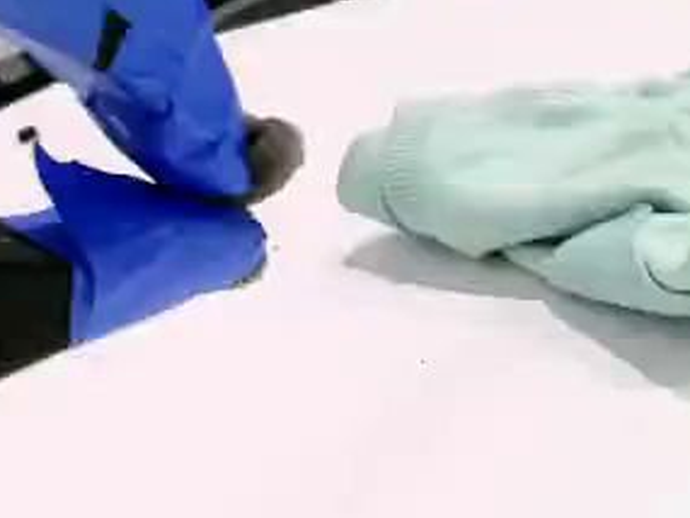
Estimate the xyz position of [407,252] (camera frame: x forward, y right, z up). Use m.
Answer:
(0.328, 0.020, 0.002)

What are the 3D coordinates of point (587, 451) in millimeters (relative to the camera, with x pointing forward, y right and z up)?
(196, 45, -40)

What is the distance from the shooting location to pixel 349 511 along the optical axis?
0.674 feet

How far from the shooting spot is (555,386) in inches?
8.72

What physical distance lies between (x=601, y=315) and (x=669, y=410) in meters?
0.047

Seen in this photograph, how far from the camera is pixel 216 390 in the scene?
0.930 feet

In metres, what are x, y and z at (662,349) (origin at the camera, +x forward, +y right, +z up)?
(0.219, 0.067, -0.021)

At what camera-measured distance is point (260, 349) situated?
29.7 centimetres

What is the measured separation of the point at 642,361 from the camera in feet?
0.712

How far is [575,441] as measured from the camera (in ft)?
0.655

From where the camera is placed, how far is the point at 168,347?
32.6cm

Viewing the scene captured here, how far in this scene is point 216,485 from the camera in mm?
235

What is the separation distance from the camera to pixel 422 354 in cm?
25.9
